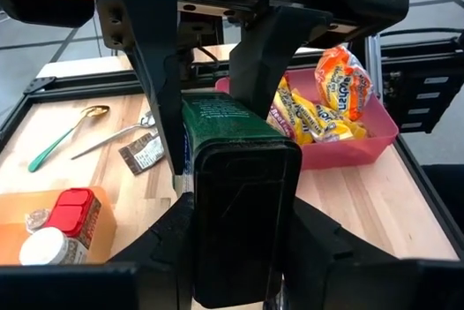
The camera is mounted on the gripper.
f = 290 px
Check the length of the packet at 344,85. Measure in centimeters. close to 11 centimeters
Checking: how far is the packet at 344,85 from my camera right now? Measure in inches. It's 18 inches away.
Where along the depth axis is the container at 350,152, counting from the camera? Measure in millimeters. About 417 millimeters from the camera.
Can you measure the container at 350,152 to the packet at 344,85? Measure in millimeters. They're about 111 millimeters apart.
